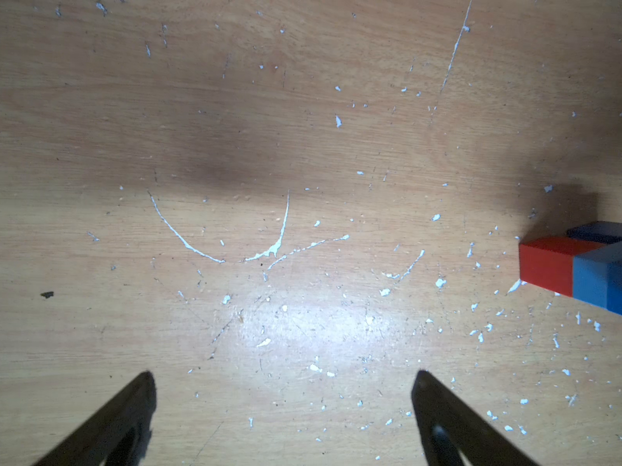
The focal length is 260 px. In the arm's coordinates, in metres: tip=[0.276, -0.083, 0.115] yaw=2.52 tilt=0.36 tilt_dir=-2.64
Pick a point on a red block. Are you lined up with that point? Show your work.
Red block: pixel (545, 256)
Going straight down, the gripper lands at: (251, 281)
Offset right in the picture ≈ 0.240 m
Offset up in the picture ≈ 0.014 m
Picture right, in the arm's axes = (cos(yaw), sin(yaw)) = (cos(2.52), sin(2.52)) = (-0.813, 0.582)
Picture up, in the arm's axes = (-sin(yaw), cos(yaw)) = (-0.582, -0.813)
Move = offset right · picture right + offset up · picture up = 0.240 · (-0.813, 0.582) + 0.014 · (-0.582, -0.813) = (-0.203, 0.128) m
Goal = tip + move = (0.276, -0.083) + (-0.203, 0.128) = (0.073, 0.045) m
Length of the move = √((-0.203)² + 0.128²) = 0.240 m
Lined up (within 0.02 m)? 0.240 ≥ 0.02, so no
